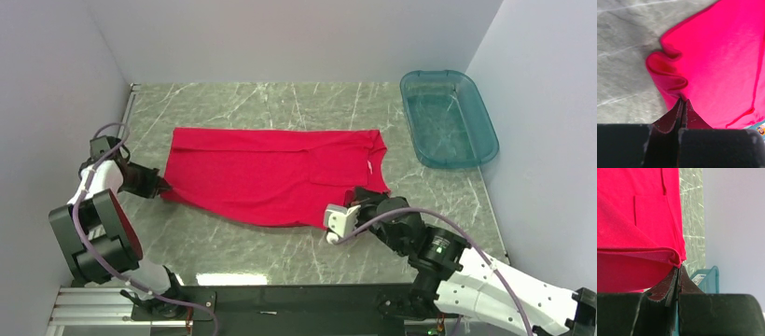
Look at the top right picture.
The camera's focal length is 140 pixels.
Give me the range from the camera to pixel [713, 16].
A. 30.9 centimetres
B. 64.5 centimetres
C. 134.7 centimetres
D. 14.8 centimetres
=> D
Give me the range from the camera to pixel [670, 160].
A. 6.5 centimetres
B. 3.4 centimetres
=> A
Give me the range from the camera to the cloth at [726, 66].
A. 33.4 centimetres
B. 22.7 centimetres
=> B
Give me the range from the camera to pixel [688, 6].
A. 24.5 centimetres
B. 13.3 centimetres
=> B
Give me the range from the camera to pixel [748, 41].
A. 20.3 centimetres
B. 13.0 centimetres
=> A
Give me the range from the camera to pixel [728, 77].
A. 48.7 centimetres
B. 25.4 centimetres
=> B
